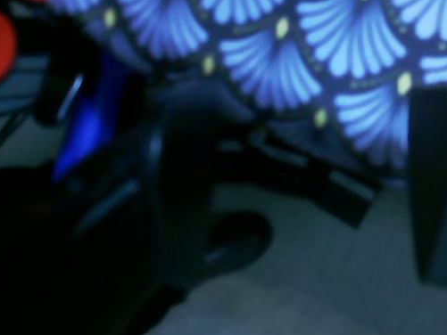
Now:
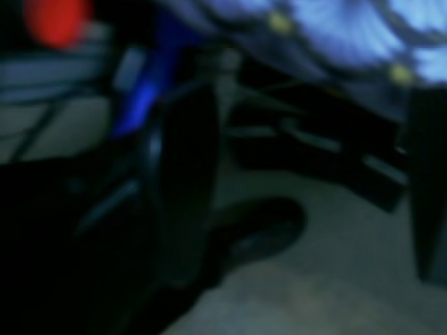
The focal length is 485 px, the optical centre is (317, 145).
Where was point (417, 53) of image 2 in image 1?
[339, 99]
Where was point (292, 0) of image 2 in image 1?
[223, 44]
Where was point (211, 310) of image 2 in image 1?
[174, 325]
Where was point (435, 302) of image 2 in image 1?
[398, 315]
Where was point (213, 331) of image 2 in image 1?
out of view
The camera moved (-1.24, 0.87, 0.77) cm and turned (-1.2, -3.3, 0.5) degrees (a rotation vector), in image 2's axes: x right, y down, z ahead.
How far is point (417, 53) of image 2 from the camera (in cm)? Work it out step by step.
Match in image 1: (339, 99)
Lens distortion: small
Corrected for the turn = (339, 99) rotated by (1.2, 3.3, -0.5) degrees = (367, 88)
Shift in x = 367 − 417 = -50 px
Pixels from centre = 367 − 317 = 50 px
Depth = (focal length × move right − pixels from centre × move ahead) / shift = (485 × (-1.24) − 50 × 0.77) / (-50) = (-601.4 − 38.5) / (-50) = -639.9 / (-50) = 12.8 cm
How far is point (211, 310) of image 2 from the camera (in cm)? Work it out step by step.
Match in image 1: (174, 325)
Lens distortion: small
Corrected for the turn = (174, 325) rotated by (1.2, 3.3, -0.5) degrees = (206, 312)
Shift in x = 206 − 211 = -5 px, too small to triangulate
Depth by eye ≈ 116.3 cm
